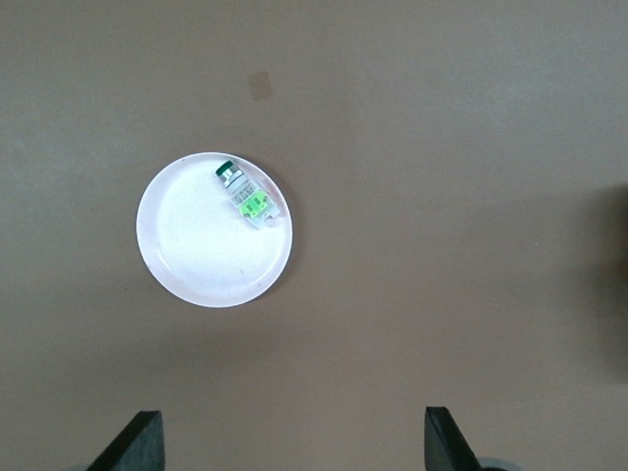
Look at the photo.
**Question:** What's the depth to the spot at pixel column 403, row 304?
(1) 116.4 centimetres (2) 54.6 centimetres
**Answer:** 2

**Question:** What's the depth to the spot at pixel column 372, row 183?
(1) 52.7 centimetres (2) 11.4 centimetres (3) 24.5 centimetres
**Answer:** 1

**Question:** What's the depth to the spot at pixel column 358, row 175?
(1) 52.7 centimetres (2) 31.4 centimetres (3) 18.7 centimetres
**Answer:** 1

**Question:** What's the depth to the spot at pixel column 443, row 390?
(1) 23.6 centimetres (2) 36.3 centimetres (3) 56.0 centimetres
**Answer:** 3

